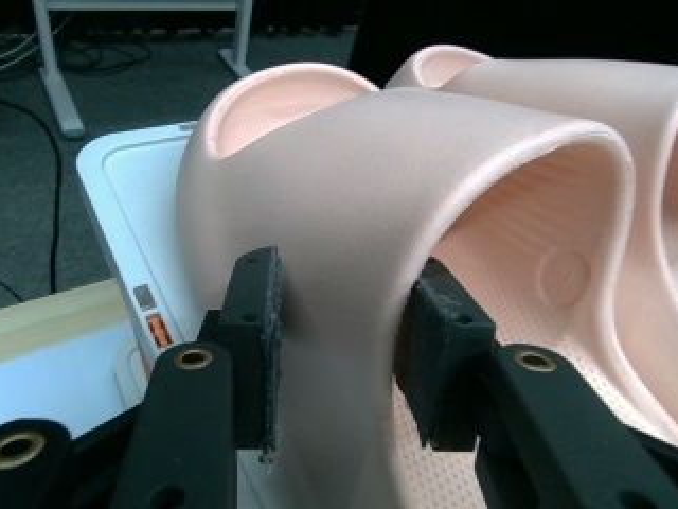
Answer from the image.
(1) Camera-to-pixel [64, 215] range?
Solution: Approx. 120.9 centimeters.
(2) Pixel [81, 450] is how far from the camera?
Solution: Approx. 5.7 centimeters.
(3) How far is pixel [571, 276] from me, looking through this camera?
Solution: Approx. 13.6 centimeters.
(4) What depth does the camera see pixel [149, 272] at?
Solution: Approx. 14.5 centimeters.
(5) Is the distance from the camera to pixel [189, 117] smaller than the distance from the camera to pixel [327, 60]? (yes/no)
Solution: Yes.
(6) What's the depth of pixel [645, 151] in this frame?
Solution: Approx. 13.7 centimeters.
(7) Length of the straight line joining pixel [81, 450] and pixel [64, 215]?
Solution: Approx. 137.0 centimeters.
